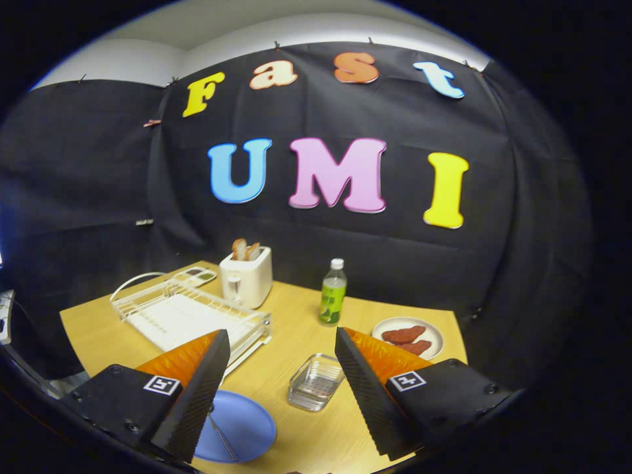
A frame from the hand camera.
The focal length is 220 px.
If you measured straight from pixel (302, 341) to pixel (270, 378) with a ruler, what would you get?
15.1 centimeters
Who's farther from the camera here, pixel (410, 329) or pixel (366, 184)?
pixel (366, 184)
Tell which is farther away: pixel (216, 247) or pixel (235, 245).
pixel (216, 247)
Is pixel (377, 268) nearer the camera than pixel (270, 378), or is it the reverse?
pixel (270, 378)
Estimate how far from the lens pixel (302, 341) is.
47.7 centimeters
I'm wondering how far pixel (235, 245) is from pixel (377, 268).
50.7 centimeters
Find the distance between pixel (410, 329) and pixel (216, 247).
88.1 centimeters
